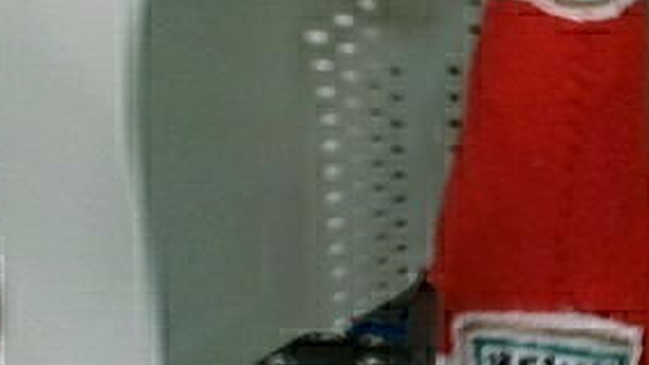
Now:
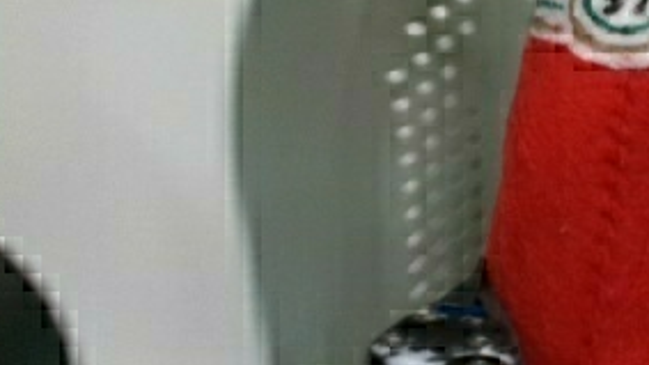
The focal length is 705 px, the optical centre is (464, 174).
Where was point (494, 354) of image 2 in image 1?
on the gripper
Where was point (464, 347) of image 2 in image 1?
on the gripper
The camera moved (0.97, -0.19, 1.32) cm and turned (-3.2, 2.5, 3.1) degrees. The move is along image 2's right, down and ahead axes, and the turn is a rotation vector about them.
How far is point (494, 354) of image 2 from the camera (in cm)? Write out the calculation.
Same point in image 1: it moves with the camera, so can't triangulate
Estimated depth: about 11.4 cm
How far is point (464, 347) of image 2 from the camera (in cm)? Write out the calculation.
Same point in image 1: it moves with the camera, so can't triangulate
Estimated depth: about 11.7 cm
